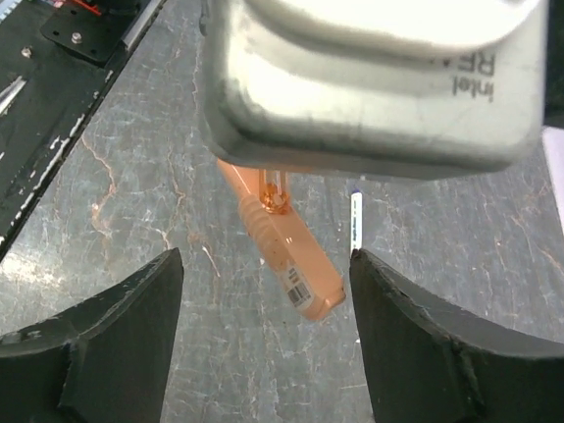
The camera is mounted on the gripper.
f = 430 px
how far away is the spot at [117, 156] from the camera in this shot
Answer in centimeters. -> Depth: 41.0 centimeters.
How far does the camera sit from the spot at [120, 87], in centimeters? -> The depth is 44.8 centimeters.
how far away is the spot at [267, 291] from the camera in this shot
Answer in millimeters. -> About 415 millimeters.
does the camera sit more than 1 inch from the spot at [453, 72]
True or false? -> True
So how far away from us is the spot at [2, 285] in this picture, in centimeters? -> Looks like 31.8 centimeters.
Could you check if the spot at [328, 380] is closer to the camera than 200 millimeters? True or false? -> False
